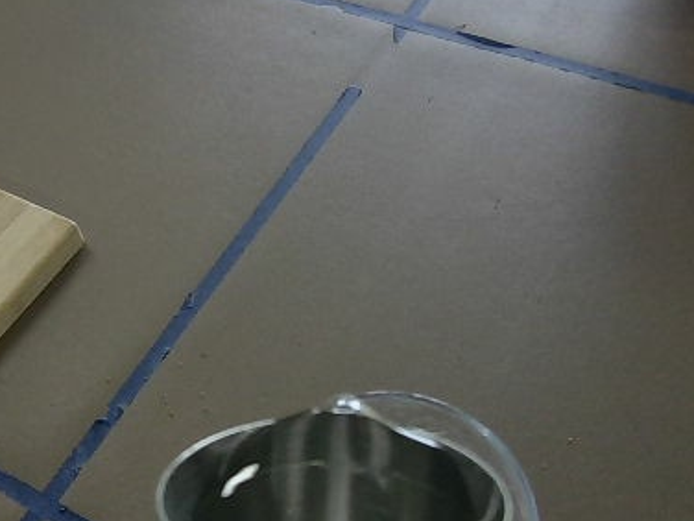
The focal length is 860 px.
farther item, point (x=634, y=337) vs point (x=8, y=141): point (x=8, y=141)
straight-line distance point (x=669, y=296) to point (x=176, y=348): 25.2 centimeters
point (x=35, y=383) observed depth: 43.0 centimeters
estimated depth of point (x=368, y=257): 47.4 centimeters
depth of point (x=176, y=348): 44.1 centimeters
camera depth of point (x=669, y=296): 45.2 centimeters
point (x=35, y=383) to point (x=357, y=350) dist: 16.7 centimeters
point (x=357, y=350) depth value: 43.8 centimeters
